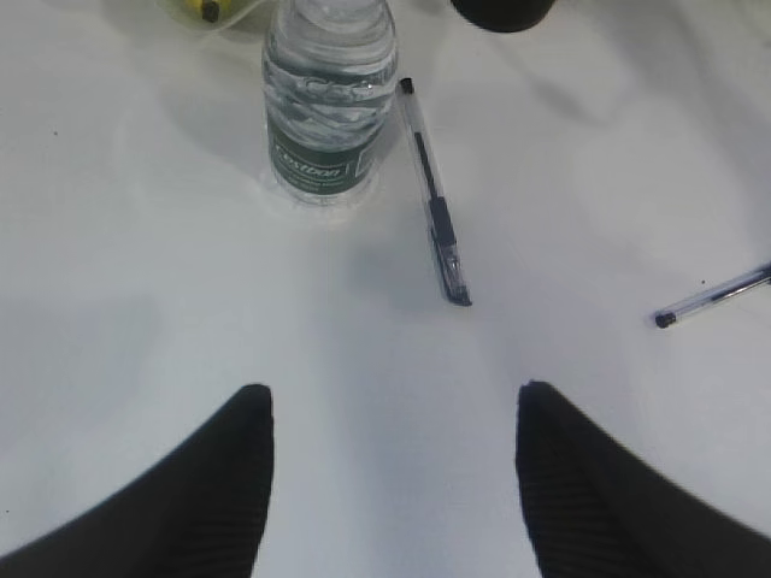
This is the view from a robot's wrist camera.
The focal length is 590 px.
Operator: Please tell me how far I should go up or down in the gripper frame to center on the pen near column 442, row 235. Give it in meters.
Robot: down 0.035
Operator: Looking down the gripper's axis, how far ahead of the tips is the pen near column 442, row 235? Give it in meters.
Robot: 0.236
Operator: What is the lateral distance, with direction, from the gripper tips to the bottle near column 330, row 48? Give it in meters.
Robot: left 0.025
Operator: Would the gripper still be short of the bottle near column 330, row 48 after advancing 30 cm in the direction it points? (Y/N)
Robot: N
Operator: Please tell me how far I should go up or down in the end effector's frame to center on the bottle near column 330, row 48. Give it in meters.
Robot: up 0.070
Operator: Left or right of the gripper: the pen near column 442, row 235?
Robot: right
